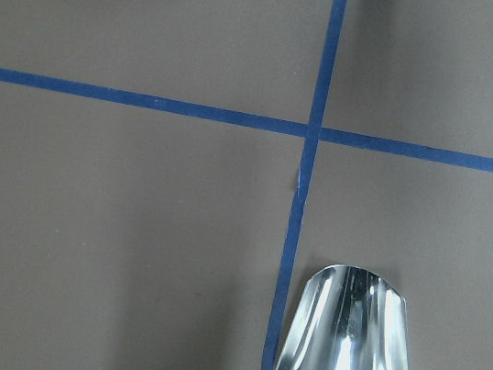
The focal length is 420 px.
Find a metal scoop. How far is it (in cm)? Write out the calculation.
Position in the image: (342, 369)
Endpoints: (284, 344), (406, 344)
Apparent size = 406 - 284 = 122 px
Physical size ~ 8.8 cm
Distance = focal length * physical size / apparent size = 420 * 8.8 / 122 = 30.3 cm
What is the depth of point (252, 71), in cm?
32.4
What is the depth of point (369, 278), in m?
0.311
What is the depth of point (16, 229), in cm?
33.3
